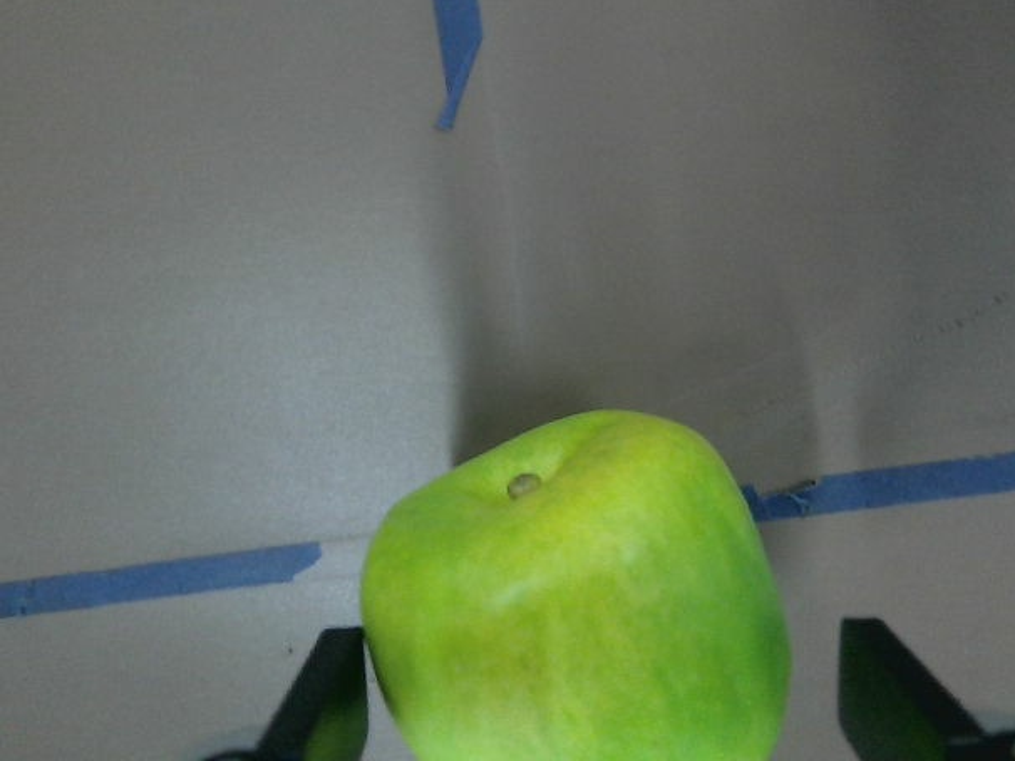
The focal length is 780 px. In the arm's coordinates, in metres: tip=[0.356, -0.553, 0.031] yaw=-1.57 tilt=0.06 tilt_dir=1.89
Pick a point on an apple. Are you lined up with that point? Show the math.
Apple: pixel (571, 602)
Where the gripper would land: (596, 639)
Offset right in the image: about -0.004 m
Offset up in the image: about 0.024 m
Image right, in the arm's axes = (cos(yaw), sin(yaw)) = (cos(-1.57), sin(-1.57)) = (0.001, -1.000)
Image up, in the arm's axes = (-sin(yaw), cos(yaw)) = (1.000, 0.001)
Move = offset right * image right + offset up * image up = -0.004 * (0.001, -1.000) + 0.024 * (1.000, 0.001) = (0.024, 0.004) m
Target = tip + move = (0.356, -0.553) + (0.024, 0.004) = (0.380, -0.549) m
Distance to move = sqrt(0.024^2 + 0.004^2) = 0.024 m
Lined up (within 0.02 m)? 0.024 >= 0.02, so no
